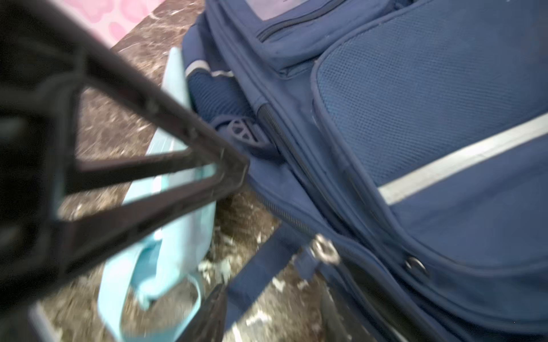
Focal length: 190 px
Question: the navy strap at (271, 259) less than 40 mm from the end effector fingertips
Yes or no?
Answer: No.

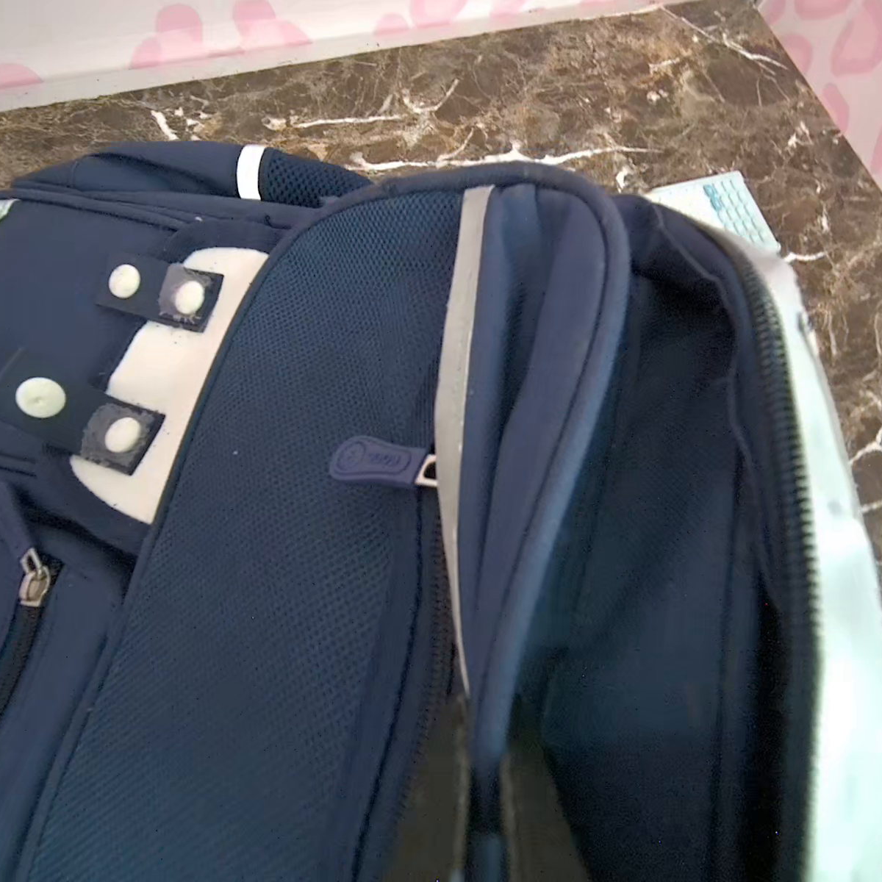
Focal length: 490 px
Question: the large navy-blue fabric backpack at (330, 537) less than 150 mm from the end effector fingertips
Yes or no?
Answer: Yes.

